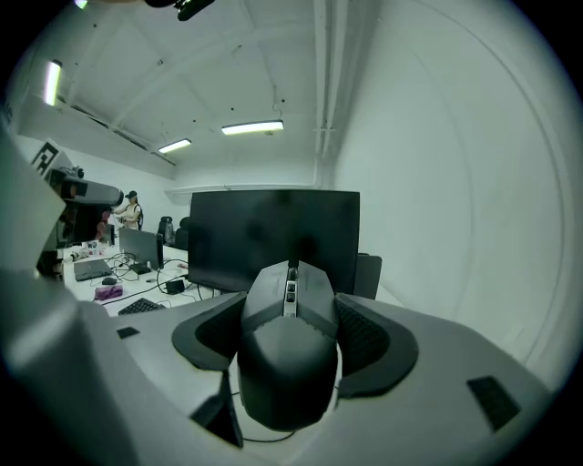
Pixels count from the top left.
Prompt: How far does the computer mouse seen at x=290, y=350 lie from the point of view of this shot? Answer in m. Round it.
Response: ~0.06 m

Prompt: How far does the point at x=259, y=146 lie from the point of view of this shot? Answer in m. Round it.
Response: ~3.40 m

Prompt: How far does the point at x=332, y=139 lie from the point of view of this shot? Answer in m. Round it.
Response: ~2.68 m

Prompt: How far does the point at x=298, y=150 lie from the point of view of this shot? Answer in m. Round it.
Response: ~3.31 m

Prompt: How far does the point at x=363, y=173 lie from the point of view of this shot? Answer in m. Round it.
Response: ~1.35 m

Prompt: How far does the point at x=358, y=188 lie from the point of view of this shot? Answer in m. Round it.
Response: ~1.52 m

